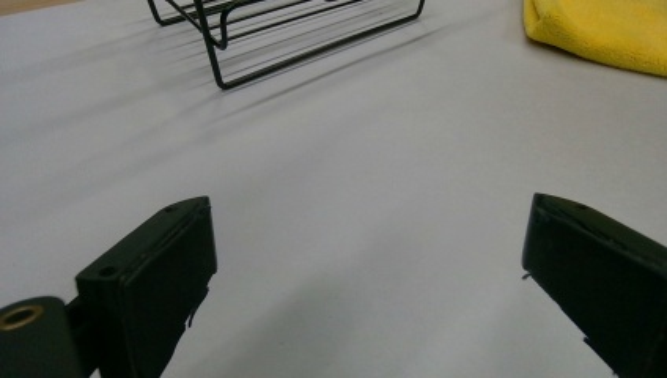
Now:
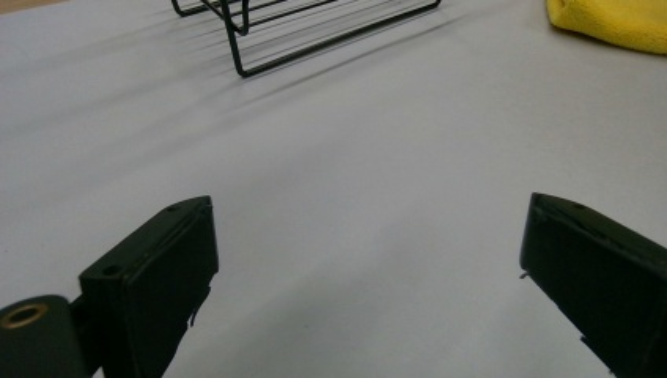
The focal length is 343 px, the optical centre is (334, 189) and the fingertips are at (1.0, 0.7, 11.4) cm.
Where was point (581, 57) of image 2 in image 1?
[554, 70]
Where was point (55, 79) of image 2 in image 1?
[31, 90]
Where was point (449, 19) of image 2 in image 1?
[429, 31]
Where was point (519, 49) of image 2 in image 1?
[497, 61]
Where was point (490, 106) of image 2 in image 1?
[468, 118]
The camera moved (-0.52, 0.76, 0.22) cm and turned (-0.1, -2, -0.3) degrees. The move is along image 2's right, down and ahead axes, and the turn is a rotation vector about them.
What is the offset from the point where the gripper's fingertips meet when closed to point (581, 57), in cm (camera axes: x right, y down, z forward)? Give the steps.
Match in image 1: (554, 70)
Lens distortion: small
With the camera's turn undone = (554, 70) rotated by (0.1, 2, 0.3) degrees = (572, 68)
Disparity in y = 68 - 57 = 11 px
Pixels from centre = 68 - 189 = -121 px
Depth = (focal length · move down - pixels from centre · move ahead) / disparity = (343 · 0.76 - (-121) · 0.22) / 11 = (260.68 - (-26.62)) / 11 = 287.3 / 11 = 26.1 cm
Right of the camera ≈ 19.0 cm
Down from the camera ≈ -10.2 cm
From the fingertips = (right, down, depth) - fingertips = (19.0, -10.2, 26.1) - (1.0, 0.7, 11.4) = (18.0, -10.9, 14.7) cm
Between the fingers? no
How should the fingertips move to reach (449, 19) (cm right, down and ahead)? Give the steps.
Match in image 1: (429, 31)
Lens distortion: small
With the camera's turn undone = (429, 31) rotated by (0.1, 2, 0.3) degrees = (443, 29)
Disparity in y = 29 - 19 = 10 px
Pixels from centre = 29 - 189 = -160 px
Depth = (focal length · move down - pixels from centre · move ahead) / disparity = (343 · 0.76 - (-160) · 0.22) / 10 = (260.68 - (-35.2)) / 10 = 295.88 / 10 = 29.6 cm
Right of the camera ≈ 10.0 cm
Down from the camera ≈ -14.8 cm
From the fingertips = (right, down, depth) - fingertips = (10.0, -14.8, 29.6) - (1.0, 0.7, 11.4) = (9.0, -15.5, 18.2) cm
Between the fingers? no
